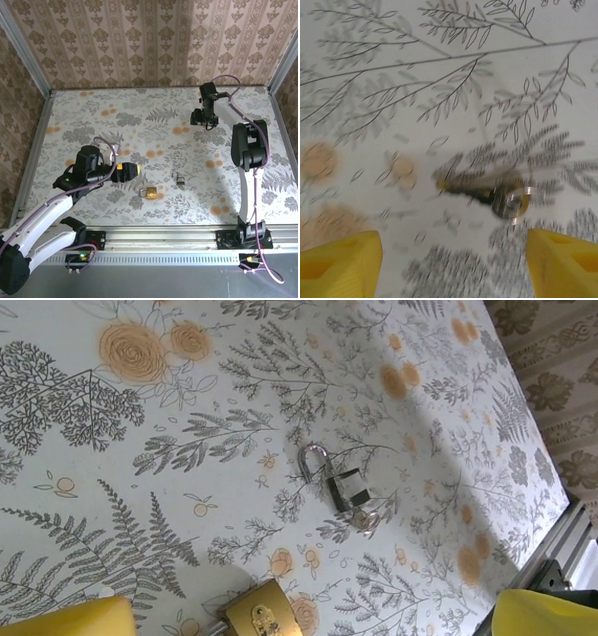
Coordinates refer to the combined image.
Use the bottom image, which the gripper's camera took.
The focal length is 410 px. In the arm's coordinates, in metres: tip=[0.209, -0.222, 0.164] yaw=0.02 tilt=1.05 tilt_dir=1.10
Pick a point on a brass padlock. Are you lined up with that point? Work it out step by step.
Brass padlock: pixel (259, 631)
Where the gripper would land if it went straight down: (122, 631)
Error right in the image ≈ 0.070 m
Error up in the image ≈ 0.002 m
Image right, in the arm's axes = (cos(yaw), sin(yaw)) = (cos(0.02), sin(0.02)) = (1.000, 0.020)
Image up, in the arm's axes = (-sin(yaw), cos(yaw)) = (-0.020, 1.000)
Move = error right × image right + error up × image up = 0.070 × (1.000, 0.020) + 0.002 × (-0.020, 1.000) = (0.070, 0.003) m
Target = tip + move = (0.209, -0.222) + (0.070, 0.003) = (0.279, -0.219) m
Distance to move = √(0.070² + 0.003²) = 0.070 m
Lined up (within 0.02 m)? 0.070 ≥ 0.02, so no
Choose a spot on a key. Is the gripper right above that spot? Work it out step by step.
Key: pixel (364, 519)
Where the gripper would land if it went straight down: (122, 631)
Error right in the image ≈ 0.176 m
Error up in the image ≈ 0.088 m
Image right, in the arm's axes = (cos(yaw), sin(yaw)) = (cos(0.02), sin(0.02)) = (1.000, 0.020)
Image up, in the arm's axes = (-sin(yaw), cos(yaw)) = (-0.020, 1.000)
Move = error right × image right + error up × image up = 0.176 × (1.000, 0.020) + 0.088 × (-0.020, 1.000) = (0.174, 0.092) m
Target = tip + move = (0.209, -0.222) + (0.174, 0.092) = (0.383, -0.130) m
Distance to move = √(0.174² + 0.092²) = 0.197 m
Lined up (within 0.02 m)? 0.197 ≥ 0.02, so no
